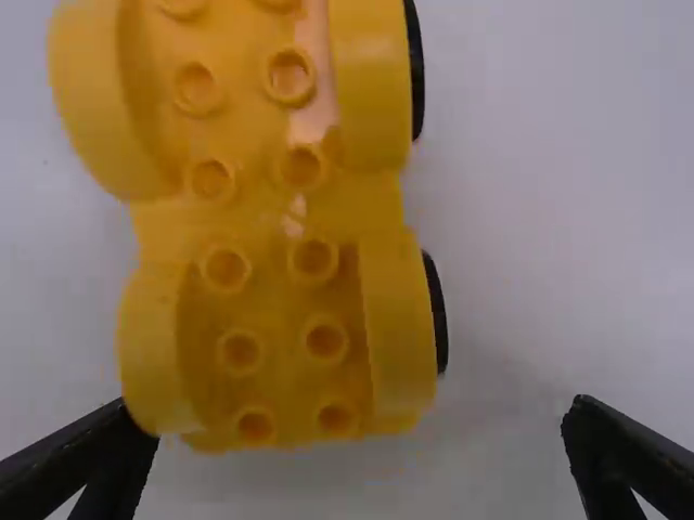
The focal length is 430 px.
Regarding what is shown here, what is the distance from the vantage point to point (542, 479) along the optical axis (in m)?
0.112

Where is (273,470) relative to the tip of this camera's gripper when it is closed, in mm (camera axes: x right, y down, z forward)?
(-22, 20, 16)

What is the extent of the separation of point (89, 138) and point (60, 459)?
51mm

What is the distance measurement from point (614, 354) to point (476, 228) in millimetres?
49

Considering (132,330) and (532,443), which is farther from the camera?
(532,443)

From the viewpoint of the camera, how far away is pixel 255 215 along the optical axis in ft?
0.254

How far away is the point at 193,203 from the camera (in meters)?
0.076

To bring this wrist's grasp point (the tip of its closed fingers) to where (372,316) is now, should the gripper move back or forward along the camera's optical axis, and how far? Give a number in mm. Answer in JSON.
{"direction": "back", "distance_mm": 23}

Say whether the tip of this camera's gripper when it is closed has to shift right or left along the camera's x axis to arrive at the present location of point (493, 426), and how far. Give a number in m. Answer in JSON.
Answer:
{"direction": "right", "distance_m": 0.035}

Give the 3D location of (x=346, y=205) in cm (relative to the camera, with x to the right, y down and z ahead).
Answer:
(-0.2, -1.1, 7.8)

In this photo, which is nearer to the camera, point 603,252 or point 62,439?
point 62,439

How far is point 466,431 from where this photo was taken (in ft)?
0.360

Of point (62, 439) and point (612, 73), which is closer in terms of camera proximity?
point (62, 439)

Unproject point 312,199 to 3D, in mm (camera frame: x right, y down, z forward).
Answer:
(-8, -12, 77)

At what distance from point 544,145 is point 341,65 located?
0.185 ft

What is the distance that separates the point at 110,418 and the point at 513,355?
0.090 m

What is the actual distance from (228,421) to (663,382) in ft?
0.351

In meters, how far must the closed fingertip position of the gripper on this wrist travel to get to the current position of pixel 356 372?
0.018

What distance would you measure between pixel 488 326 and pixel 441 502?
0.050 metres

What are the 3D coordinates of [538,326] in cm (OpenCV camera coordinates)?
(4.5, 1.6, 10.5)

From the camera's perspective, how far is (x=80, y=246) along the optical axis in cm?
10.0

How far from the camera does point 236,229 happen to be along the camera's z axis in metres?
0.078

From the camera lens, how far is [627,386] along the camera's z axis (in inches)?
4.25

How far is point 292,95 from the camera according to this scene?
72 mm

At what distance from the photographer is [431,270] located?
0.078m
